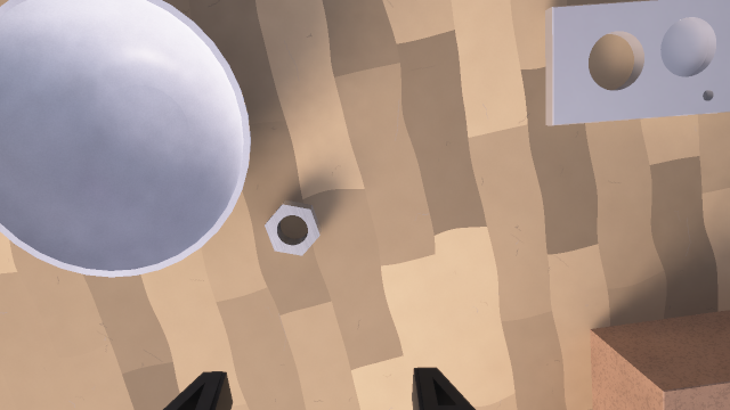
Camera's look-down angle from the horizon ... 79°
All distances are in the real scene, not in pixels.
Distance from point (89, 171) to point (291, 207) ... 0.11 m
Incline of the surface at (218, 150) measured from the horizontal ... 39°
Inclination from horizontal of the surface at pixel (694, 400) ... 0°
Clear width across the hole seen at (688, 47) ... 0.03 m
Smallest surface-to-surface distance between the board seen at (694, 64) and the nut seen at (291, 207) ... 0.14 m
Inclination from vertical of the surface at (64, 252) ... 12°
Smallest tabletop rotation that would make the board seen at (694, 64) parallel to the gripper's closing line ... 4°
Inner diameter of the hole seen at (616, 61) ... 0.03 m
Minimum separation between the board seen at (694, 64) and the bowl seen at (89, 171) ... 0.16 m
